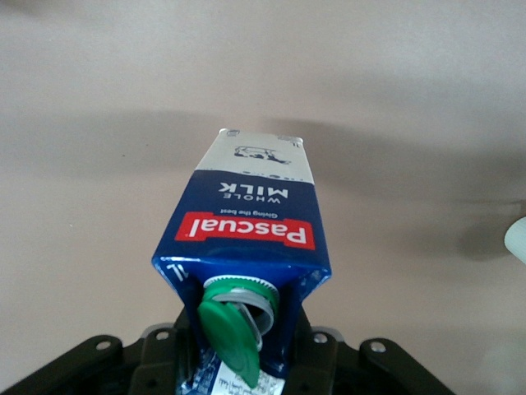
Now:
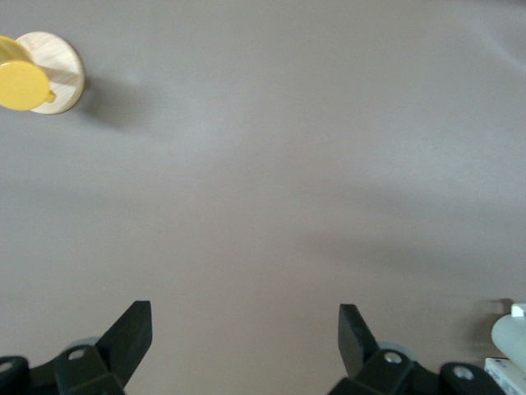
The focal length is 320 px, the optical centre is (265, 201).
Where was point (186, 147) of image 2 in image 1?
[137, 36]
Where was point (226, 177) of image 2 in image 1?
[196, 75]
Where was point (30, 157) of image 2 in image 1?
out of view
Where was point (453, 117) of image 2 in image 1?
out of view
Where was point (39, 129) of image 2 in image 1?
out of view
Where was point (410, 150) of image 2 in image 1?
[440, 20]
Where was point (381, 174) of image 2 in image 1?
[399, 59]
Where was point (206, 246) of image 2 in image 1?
[183, 167]
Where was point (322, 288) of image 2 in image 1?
[323, 204]
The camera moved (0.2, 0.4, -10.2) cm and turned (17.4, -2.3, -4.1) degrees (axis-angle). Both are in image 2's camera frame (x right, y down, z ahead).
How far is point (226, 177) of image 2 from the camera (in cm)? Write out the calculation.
Same point in image 1: (196, 75)
Lens distortion: small
With the camera's turn undone = (196, 75) rotated by (-17.4, 2.3, 4.1) degrees = (219, 175)
Shift in x = 219 - 226 = -7 px, too small to triangulate
Depth: about 55.1 cm
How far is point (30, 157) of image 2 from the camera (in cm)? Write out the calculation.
Same point in image 1: out of view, so can't triangulate
Depth: about 55.9 cm
